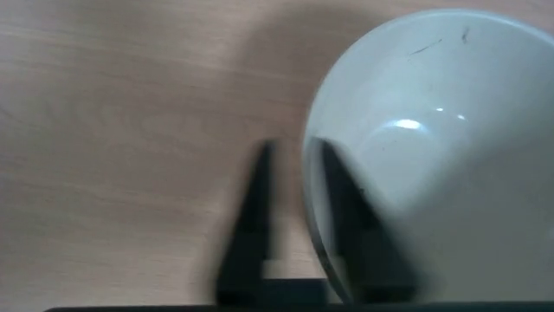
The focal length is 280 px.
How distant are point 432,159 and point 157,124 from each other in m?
0.167

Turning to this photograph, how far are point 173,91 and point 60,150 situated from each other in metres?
0.077

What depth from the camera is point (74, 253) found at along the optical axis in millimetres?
168

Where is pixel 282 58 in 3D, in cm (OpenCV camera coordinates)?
(0.4, -6.9, 19.2)

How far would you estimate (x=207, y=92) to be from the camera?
18.5 cm

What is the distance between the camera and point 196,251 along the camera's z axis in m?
0.175

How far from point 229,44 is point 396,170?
0.133 meters

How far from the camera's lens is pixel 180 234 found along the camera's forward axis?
175 millimetres

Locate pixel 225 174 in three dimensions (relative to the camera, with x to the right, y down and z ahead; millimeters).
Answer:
(-33, 9, 181)

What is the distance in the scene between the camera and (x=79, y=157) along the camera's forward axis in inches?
6.77

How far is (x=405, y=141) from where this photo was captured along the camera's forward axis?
15.9cm

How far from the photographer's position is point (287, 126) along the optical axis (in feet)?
0.616

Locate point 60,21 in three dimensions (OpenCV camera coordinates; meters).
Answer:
(-0.139, -0.089, 0.179)

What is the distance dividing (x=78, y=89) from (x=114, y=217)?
8.4cm

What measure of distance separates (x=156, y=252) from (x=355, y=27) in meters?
0.200

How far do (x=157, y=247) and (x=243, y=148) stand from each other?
8.1 cm

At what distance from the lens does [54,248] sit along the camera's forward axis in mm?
167

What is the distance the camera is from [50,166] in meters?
0.170
